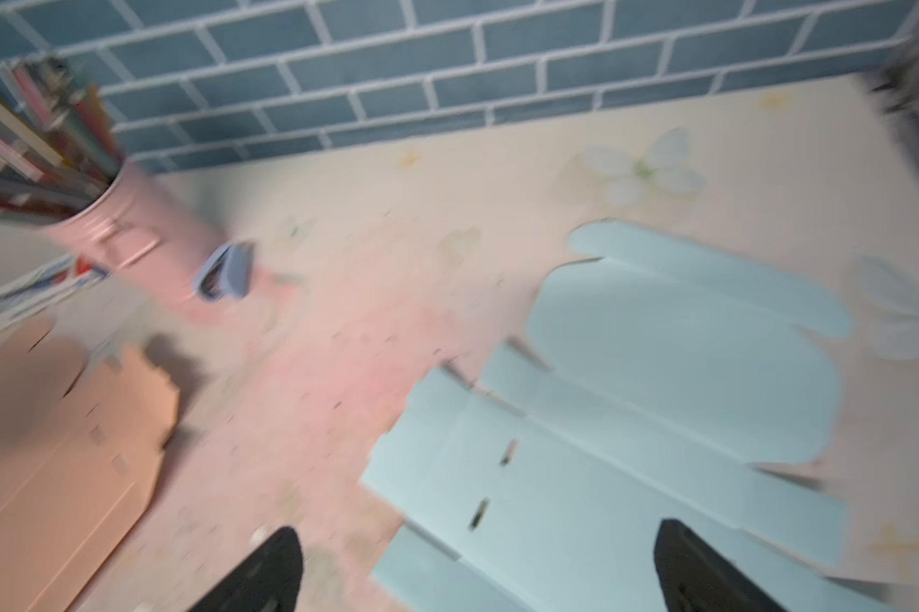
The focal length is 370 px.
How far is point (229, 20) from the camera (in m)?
0.366
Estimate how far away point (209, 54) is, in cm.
39.5
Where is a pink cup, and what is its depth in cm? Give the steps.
Pixel: (136, 232)
Endpoints: (118, 274), (165, 191)
Apparent size = sqrt((165 - 118)^2 + (274 - 191)^2) = 95 px
Physical size ≈ 8.4 cm
Depth = focal length * physical size / apparent size = 370 * 8.4 / 95 = 32.7 cm
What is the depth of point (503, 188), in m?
0.383
